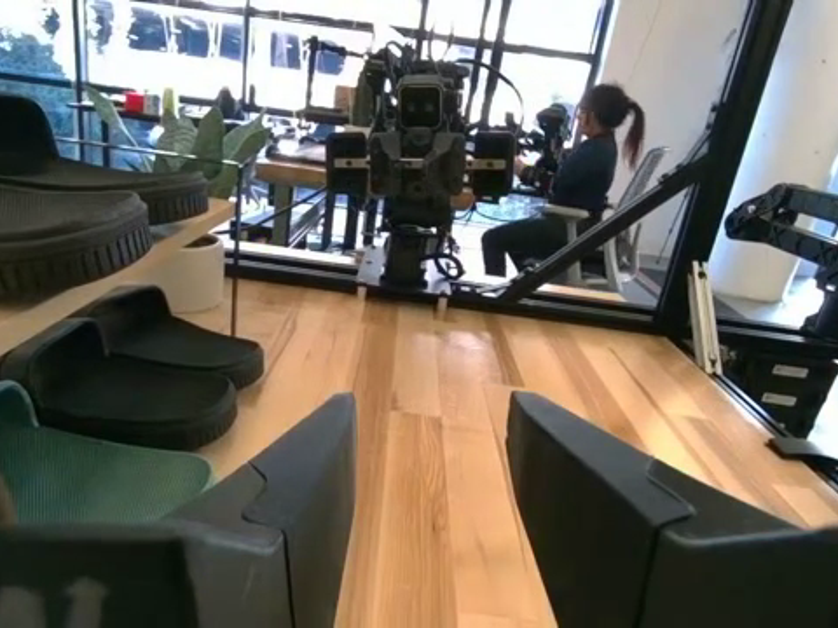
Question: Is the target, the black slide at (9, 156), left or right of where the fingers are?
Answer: Left.

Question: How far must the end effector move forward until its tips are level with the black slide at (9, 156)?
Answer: 27.8 centimetres.

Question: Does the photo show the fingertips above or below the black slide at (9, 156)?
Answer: Below.

